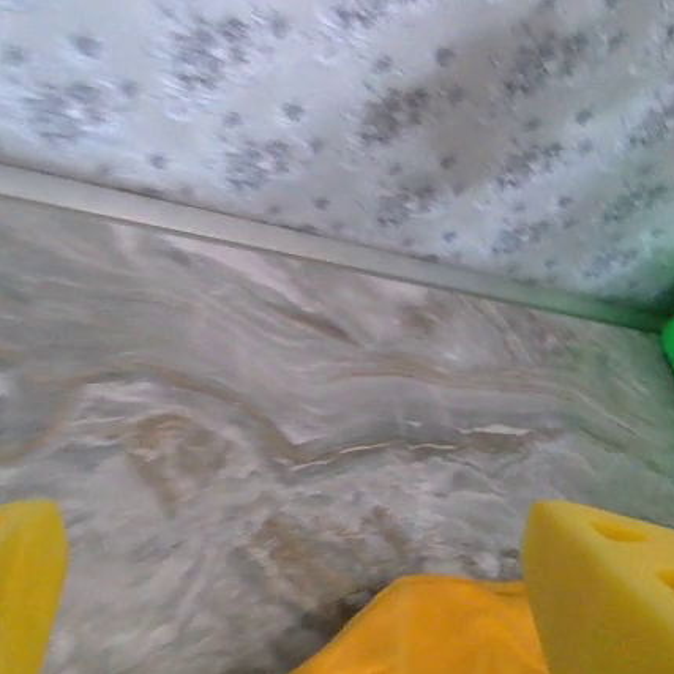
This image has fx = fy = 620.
does the orange cloth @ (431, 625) fall within 0.5 metres of gripper tips
=> yep
